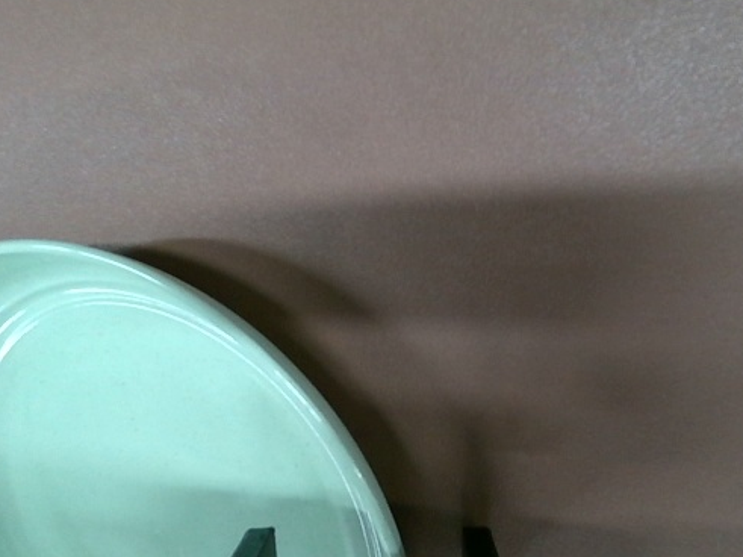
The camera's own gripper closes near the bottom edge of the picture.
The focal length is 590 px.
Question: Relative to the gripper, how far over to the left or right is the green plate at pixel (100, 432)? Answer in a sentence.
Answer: It's 3.4 inches to the left.

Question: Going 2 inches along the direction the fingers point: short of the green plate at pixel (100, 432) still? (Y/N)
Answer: N

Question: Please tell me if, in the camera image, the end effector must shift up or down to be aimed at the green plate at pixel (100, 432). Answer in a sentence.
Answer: The answer is up.

